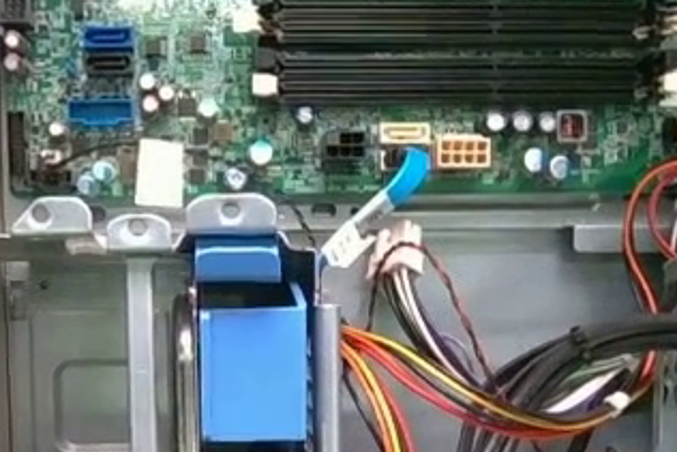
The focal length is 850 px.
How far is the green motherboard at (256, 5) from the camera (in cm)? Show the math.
Physical size ≈ 22.6 cm
Edge pixels: (1, 5), (665, 5)
Size in pixels = 665 - 1 = 664 px
Depth = focal length · physical size / size in pixels = 850 · 22.6 / 664 = 28.9 cm
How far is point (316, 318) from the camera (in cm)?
17.5
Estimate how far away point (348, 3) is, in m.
0.291
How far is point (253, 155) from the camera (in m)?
0.292
